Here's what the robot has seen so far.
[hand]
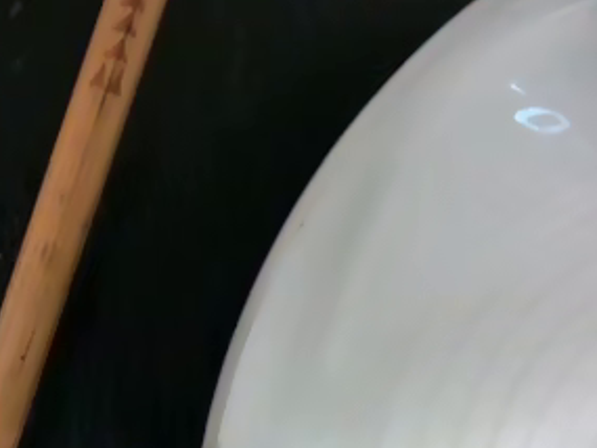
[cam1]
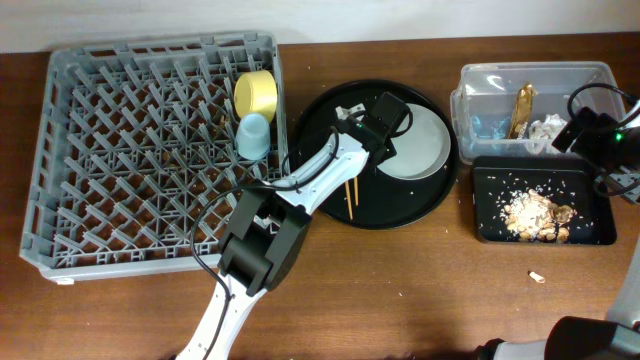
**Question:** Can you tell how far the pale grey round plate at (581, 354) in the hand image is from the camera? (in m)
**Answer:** around 0.12 metres

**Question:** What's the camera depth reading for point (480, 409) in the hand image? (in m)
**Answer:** around 0.11 metres

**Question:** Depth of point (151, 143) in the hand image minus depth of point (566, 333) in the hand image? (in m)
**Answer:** around -0.02 metres

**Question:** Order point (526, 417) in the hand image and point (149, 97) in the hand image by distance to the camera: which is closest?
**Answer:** point (149, 97) in the hand image

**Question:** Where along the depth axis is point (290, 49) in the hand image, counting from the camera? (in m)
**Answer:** around 0.10 metres

